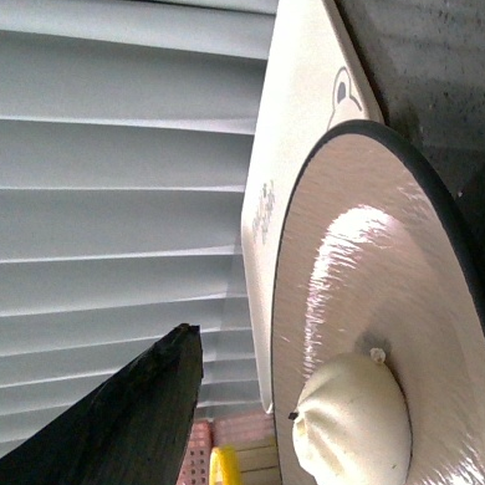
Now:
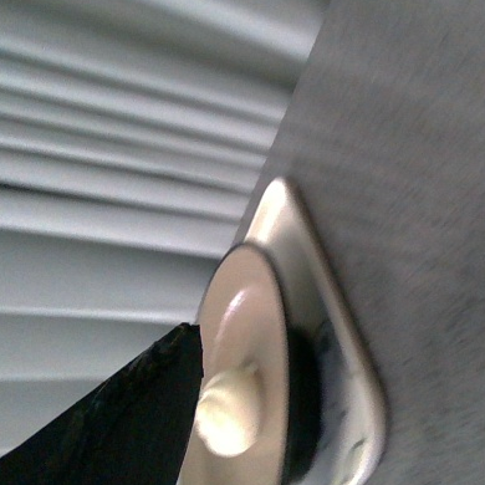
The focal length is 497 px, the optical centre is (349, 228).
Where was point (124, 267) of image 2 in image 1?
[171, 75]
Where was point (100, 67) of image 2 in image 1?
out of view
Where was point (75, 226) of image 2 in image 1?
[112, 29]
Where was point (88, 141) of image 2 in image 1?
out of view
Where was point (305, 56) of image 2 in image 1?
out of view
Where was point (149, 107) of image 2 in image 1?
out of view
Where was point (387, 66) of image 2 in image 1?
out of view
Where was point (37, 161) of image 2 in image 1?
out of view
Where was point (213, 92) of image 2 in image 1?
out of view
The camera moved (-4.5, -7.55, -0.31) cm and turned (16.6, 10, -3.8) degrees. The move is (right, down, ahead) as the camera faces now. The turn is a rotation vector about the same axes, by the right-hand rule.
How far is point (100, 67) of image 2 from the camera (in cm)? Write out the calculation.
Match in image 1: out of view, so can't triangulate
Depth by eye ~ 41.4 cm
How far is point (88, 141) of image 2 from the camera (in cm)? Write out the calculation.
Match in image 1: out of view, so can't triangulate
Depth by eye ~ 45.0 cm
